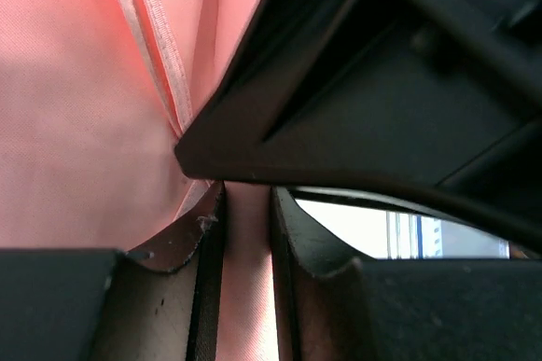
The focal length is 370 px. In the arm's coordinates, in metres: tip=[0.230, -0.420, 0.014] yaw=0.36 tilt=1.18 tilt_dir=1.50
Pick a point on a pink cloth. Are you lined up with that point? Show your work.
Pink cloth: at (95, 27)
Where the gripper would land if lowered straight down: (226, 186)
Error right in the picture ≈ -0.060 m
Error up in the picture ≈ 0.050 m
Picture right, in the arm's axes = (cos(yaw), sin(yaw)) = (cos(0.36), sin(0.36)) = (0.936, 0.352)
Picture up, in the arm's axes = (-sin(yaw), cos(yaw)) = (-0.352, 0.936)
Move = error right * picture right + error up * picture up = -0.060 * (0.936, 0.352) + 0.050 * (-0.352, 0.936) = (-0.074, 0.026) m
Target = tip + move = (0.230, -0.420) + (-0.074, 0.026) = (0.156, -0.394) m
Length of the move = sqrt((-0.074)^2 + 0.026^2) = 0.078 m
Lined up (within 0.02 m)? 0.078 >= 0.02, so no
